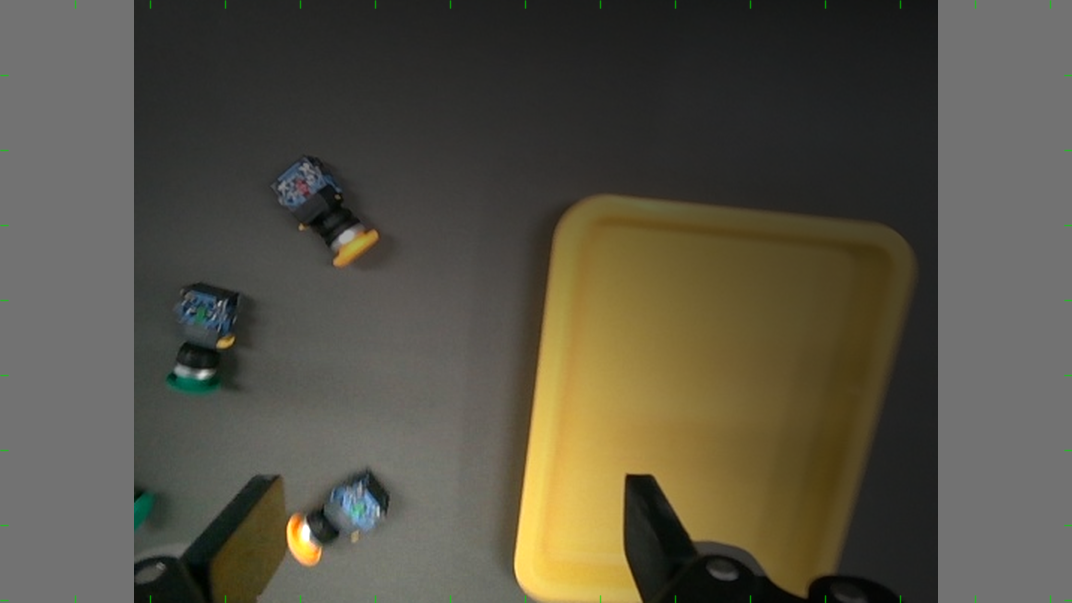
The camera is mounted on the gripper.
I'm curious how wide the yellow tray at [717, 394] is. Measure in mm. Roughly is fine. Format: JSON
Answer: {"value_mm": 272}
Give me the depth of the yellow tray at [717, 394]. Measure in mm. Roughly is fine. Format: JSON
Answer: {"value_mm": 467}
